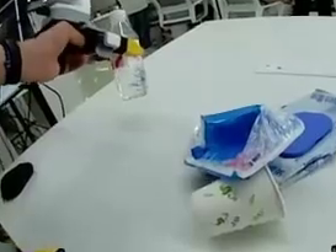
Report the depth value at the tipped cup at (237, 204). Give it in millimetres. 235 millimeters
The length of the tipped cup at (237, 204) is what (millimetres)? 86 millimeters
